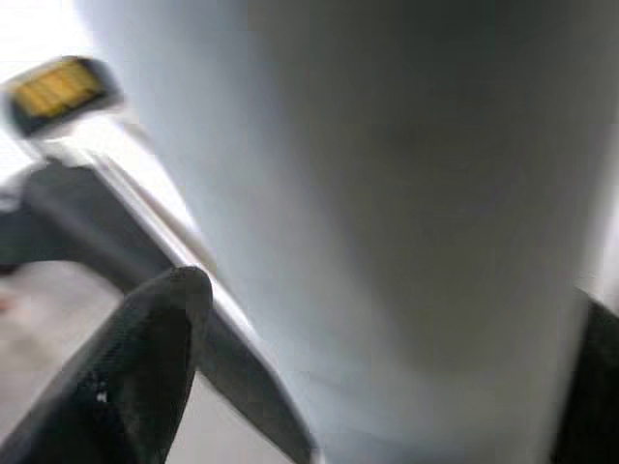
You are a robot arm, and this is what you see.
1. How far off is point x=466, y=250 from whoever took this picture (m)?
0.043
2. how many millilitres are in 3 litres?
there are 3000 millilitres in 3 litres.
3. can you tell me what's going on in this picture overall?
it's a very close, blurry view where a smooth pale grey shape fills most of the frame. dark gripper parts show at the lower left and right edges, and there's a black piece with a yellowish patch at the upper left. the background is bright and washed out, so it's hard to tell what the setting is.
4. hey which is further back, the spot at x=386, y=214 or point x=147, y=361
point x=147, y=361
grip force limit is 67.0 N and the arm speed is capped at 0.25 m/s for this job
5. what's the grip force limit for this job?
67.0 N
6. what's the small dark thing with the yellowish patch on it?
not clear, maybe a connector or end piece
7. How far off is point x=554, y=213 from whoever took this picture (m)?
0.042
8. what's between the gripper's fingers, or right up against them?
a big smooth blurry object, too close to identify
